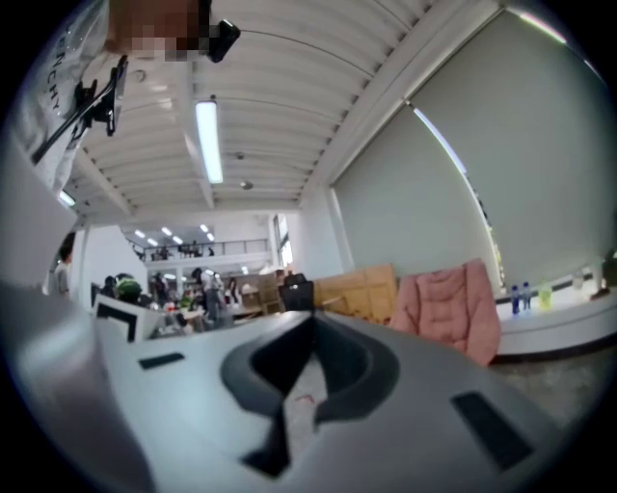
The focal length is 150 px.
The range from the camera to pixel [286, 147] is 185 cm.
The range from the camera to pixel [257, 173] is 221 cm.
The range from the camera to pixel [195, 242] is 309 cm.
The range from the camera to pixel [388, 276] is 130 cm.
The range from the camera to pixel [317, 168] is 232 cm.
